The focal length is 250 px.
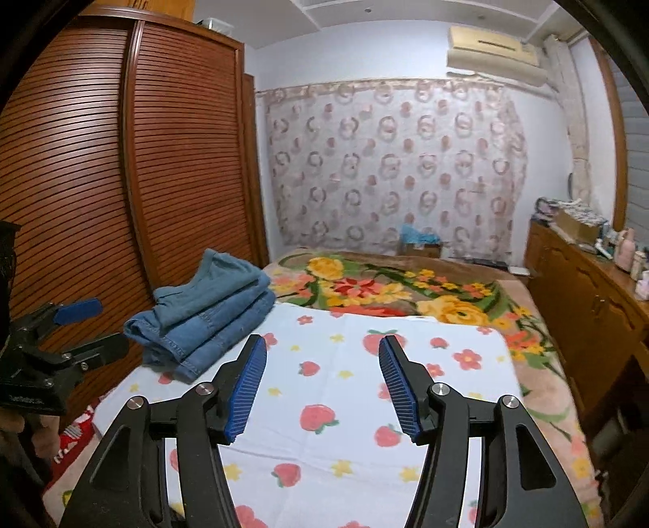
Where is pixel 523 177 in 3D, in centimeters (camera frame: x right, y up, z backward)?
(161.8, 79.9, -144.7)

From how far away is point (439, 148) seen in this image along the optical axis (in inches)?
64.47

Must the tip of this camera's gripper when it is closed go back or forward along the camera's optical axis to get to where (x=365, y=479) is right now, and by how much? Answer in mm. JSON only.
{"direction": "forward", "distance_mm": 103}

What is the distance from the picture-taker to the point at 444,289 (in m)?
1.141

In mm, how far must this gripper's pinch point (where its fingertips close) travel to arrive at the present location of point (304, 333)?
397

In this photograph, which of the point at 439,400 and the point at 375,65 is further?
the point at 375,65

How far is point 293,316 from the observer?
1.885 feet

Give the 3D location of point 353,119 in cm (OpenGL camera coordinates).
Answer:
(24.0, 127.2, -175.4)

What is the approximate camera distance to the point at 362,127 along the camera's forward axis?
5.790 feet

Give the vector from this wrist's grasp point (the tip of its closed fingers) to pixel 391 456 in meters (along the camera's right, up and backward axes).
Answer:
(0.087, -0.196, -0.129)

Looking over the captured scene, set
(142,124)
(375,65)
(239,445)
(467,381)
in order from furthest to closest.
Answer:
1. (375,65)
2. (142,124)
3. (467,381)
4. (239,445)

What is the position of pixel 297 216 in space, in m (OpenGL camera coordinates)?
(-0.249, 0.553, -2.296)

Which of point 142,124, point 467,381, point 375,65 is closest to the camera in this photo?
point 467,381

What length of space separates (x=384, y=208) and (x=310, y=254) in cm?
86.7

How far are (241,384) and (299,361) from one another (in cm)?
37.4

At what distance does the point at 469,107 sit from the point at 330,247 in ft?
5.797

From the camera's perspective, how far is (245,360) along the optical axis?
0.322ft

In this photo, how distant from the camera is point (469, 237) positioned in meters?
1.830

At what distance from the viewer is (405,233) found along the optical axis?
1961 mm

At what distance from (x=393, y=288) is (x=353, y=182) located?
3.808ft

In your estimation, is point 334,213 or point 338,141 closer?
point 338,141

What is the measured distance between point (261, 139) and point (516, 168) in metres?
2.243

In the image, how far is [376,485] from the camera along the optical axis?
221mm

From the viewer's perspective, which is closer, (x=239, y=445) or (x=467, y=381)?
(x=239, y=445)

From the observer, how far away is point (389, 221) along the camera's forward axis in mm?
2035

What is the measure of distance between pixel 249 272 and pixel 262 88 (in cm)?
224.0

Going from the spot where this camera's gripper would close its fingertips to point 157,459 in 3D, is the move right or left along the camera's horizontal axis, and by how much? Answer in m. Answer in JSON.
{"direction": "left", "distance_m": 0.056}
